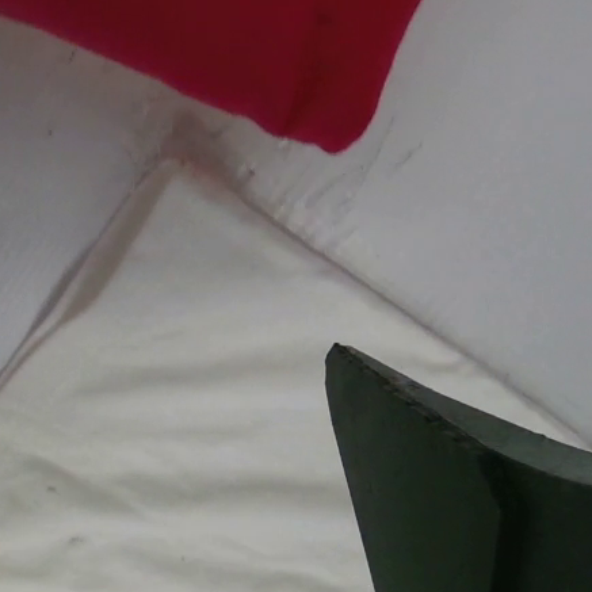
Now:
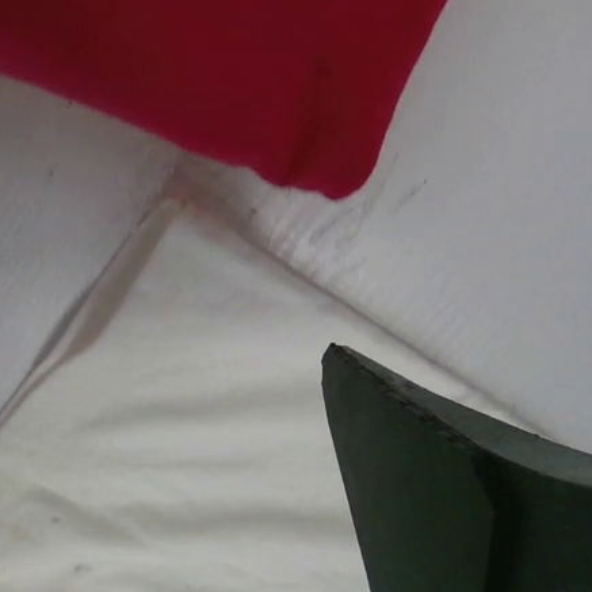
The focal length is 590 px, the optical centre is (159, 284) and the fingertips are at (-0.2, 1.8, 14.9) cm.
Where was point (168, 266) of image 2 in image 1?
[166, 225]
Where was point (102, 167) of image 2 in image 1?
[100, 126]
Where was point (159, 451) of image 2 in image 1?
[155, 419]
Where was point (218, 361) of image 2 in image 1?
[216, 325]
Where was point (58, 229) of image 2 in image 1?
[57, 190]
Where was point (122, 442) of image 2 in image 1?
[118, 409]
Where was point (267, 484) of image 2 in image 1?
[265, 454]
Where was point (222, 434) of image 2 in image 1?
[220, 401]
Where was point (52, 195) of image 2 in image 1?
[50, 158]
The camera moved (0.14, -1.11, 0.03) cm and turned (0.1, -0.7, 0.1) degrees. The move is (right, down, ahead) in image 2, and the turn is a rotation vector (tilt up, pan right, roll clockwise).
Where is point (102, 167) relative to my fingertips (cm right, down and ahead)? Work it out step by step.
In image 1: (100, 126)
Lens distortion: small
Without the rotation = (100, 126) rotated by (-0.1, 0.7, -0.1) degrees = (107, 127)
Disparity in y = 127 - 167 = -40 px
Pixels from centre = 127 - 284 = -157 px
Depth = (focal length · move down - pixels from centre · move ahead) / disparity = (590 · (-1.11) - (-157) · 0.03) / (-40) = (-654.9 - (-4.71)) / (-40) = -650.19 / (-40) = 16.3 cm
Right of the camera = (x - centre x) · depth / focal length = (102 - 159) · 16.3 / 590 = -1.6 cm
Down from the camera = (y - centre y) · depth / focal length = (167 - 284) · 16.3 / 590 = -3.2 cm
From the fingertips = (right, down, depth) - fingertips = (-1.6, -3.2, 16.3) - (-0.2, 1.8, 14.9) = (-1.4, -5.0, 1.4) cm
Is that point where the fingertips would close? no
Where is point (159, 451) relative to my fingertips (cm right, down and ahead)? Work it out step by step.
In image 1: (155, 419)
Lens distortion: small
Without the rotation = (155, 419) rotated by (-0.1, 0.7, -0.1) degrees = (162, 420)
Disparity in y = 420 - 451 = -31 px
Pixels from centre = 420 - 284 = 136 px
Depth = (focal length · move down - pixels from centre · move ahead) / disparity = (590 · (-1.11) - 136 · 0.03) / (-31) = (-654.9 - 4.08) / (-31) = -658.98 / (-31) = 21.3 cm
Right of the camera = (x - centre x) · depth / focal length = (159 - 159) · 21.3 / 590 = 0.0 cm
Down from the camera = (y - centre y) · depth / focal length = (451 - 284) · 21.3 / 590 = 6.0 cm
From the fingertips = (right, down, depth) - fingertips = (0.0, 6.0, 21.3) - (-0.2, 1.8, 14.9) = (0.2, 4.2, 6.4) cm
Is that point where the fingertips would close? no
